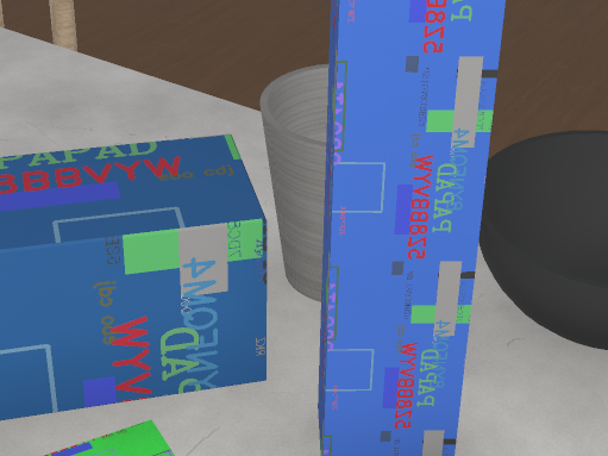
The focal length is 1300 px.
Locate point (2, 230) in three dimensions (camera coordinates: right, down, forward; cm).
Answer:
(-10.2, 0.1, 44.4)

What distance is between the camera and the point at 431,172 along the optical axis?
38.0 centimetres

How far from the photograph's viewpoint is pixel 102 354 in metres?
0.467

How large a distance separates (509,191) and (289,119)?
0.098 meters

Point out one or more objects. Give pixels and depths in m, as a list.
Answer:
- box [82, 278]: 0.447 m

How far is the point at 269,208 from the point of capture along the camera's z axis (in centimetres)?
59.5

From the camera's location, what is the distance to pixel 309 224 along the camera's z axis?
1.676ft

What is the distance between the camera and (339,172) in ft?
1.244

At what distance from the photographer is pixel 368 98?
1.201 ft

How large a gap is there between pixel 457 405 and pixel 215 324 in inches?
3.78

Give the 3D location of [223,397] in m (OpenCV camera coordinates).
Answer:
(-0.030, 0.063, 0.486)

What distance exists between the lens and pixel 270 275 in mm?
551

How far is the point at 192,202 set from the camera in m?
0.461
